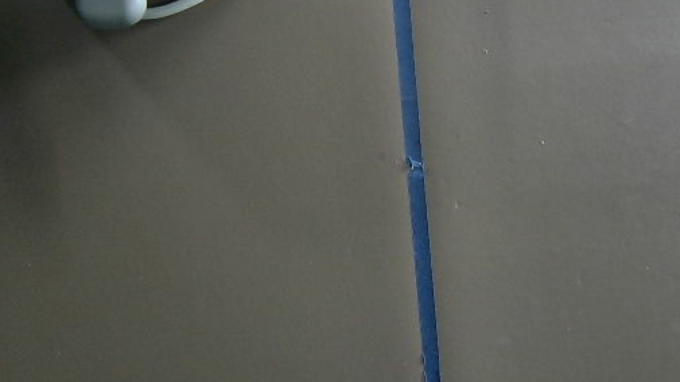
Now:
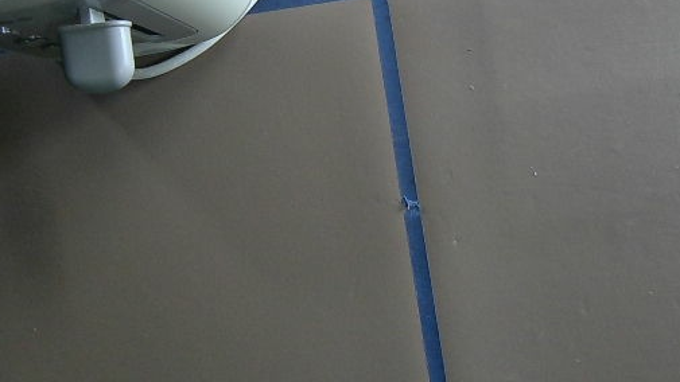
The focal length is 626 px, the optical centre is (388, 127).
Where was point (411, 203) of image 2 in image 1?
[415, 164]
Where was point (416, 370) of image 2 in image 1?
[408, 328]
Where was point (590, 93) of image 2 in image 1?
[604, 65]
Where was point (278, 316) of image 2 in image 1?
[274, 267]
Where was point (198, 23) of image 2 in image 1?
out of view
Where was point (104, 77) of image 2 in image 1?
[115, 12]
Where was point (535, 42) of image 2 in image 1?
[553, 9]
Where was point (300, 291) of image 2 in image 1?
[298, 243]
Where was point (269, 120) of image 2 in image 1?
[277, 70]
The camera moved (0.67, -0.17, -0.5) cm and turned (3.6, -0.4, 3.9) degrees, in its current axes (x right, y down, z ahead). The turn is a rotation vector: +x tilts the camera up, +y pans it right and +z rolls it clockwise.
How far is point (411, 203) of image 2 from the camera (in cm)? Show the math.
Same point in image 1: (415, 164)
Lens distortion: small
With the camera's turn undone = (415, 164) rotated by (-3.6, 0.4, -3.9) degrees = (423, 202)
Parallax in x = 423 - 411 = 12 px
Pixels from centre = 423 - 388 = 35 px
Depth = (focal length * move right - pixels from centre * move ahead) / parallax = (626 * 0.67 - 35 * (-0.5)) / 12 = (419.42 - (-17.5)) / 12 = 436.92 / 12 = 36.4 cm
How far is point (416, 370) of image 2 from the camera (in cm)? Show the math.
Same point in image 1: (408, 328)
Lens distortion: small
With the camera's turn undone = (408, 328) rotated by (-3.6, 0.4, -3.9) degrees = (428, 370)
Parallax in x = 428 - 416 = 12 px
Pixels from centre = 428 - 388 = 40 px
Depth = (focal length * move right - pixels from centre * move ahead) / parallax = (626 * 0.67 - 40 * (-0.5)) / 12 = (419.42 - (-20)) / 12 = 439.42 / 12 = 36.6 cm
